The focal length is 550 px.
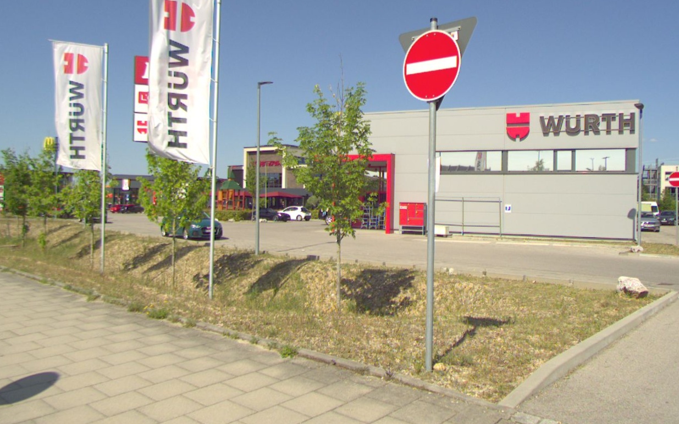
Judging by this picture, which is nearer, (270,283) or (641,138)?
(270,283)

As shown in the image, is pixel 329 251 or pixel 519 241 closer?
pixel 329 251

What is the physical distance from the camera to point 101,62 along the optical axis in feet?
59.6

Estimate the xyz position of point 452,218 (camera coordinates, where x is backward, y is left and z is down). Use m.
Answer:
(-29.23, -6.11, 0.32)

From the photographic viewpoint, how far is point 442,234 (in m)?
28.4

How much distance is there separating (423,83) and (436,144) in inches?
995

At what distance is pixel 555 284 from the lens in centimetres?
1198

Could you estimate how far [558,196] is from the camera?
27.0 meters

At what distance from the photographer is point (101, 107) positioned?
18.1 m

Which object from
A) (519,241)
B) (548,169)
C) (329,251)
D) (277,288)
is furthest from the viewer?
(548,169)

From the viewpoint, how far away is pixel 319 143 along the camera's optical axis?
33.5ft

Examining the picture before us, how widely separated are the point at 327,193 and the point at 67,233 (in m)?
31.2

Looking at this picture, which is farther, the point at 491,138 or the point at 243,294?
the point at 491,138

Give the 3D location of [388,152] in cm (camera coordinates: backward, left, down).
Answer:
(-3004, -278, -319)

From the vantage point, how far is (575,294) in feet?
32.7

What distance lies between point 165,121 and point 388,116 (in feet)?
63.6

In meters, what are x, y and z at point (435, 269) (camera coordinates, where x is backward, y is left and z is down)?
(-14.80, -2.60, 1.50)

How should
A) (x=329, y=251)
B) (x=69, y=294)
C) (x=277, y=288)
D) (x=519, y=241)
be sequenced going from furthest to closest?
(x=519, y=241) → (x=329, y=251) → (x=277, y=288) → (x=69, y=294)

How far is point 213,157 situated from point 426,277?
5976mm

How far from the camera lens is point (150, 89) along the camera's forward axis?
1274 cm

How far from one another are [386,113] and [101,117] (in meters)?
16.6

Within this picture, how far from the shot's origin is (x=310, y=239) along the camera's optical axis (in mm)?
26170

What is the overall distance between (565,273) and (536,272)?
2.40 ft
